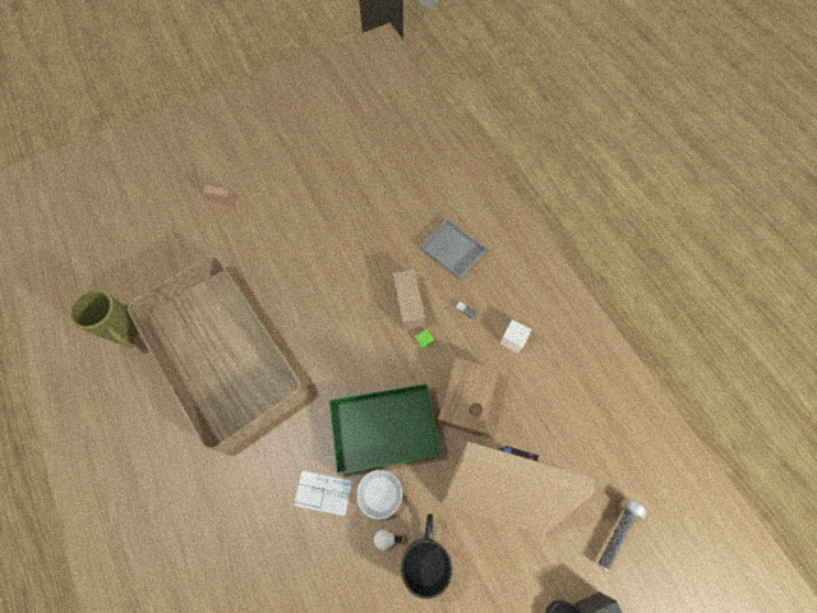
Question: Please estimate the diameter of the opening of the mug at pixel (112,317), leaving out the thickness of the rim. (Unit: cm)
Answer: Roughly 6.3 cm.

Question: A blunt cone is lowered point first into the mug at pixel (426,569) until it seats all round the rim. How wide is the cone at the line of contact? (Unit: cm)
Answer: Roughly 6.9 cm.

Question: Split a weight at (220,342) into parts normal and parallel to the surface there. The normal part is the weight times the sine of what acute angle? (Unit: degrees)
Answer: Roughly 90°.

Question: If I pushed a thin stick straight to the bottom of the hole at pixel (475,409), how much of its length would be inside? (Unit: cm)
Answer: Roughly 1.4 cm.

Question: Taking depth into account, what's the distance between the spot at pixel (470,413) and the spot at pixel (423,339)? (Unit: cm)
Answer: Roughly 16.0 cm.

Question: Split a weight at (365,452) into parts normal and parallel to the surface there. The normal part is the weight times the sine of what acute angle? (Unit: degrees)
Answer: Roughly 90°.

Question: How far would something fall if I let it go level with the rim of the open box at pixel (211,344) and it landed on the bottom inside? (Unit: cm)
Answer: Roughly 6.1 cm.

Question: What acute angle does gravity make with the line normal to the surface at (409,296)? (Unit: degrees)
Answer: Roughly 0°.

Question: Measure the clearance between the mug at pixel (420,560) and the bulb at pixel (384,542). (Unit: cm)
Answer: Roughly 0.9 cm.

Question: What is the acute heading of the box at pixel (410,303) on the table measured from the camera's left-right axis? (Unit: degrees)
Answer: Roughly 79°.

